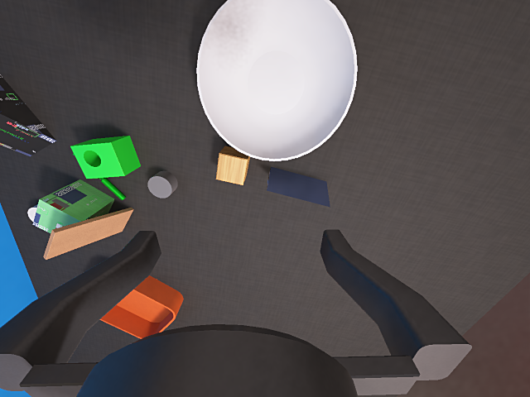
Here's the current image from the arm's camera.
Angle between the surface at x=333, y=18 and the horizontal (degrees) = 66
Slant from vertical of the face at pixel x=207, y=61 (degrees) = 27
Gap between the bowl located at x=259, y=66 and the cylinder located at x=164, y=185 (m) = 0.132
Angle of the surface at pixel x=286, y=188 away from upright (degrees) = 14
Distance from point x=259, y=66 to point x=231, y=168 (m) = 0.143
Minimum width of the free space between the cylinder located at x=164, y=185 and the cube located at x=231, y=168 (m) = 0.084
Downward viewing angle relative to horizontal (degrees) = 62
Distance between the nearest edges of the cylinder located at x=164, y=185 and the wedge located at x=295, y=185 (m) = 0.161
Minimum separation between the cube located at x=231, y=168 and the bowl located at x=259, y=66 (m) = 0.012
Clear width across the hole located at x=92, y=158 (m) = 0.026
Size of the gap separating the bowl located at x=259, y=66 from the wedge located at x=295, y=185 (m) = 0.038
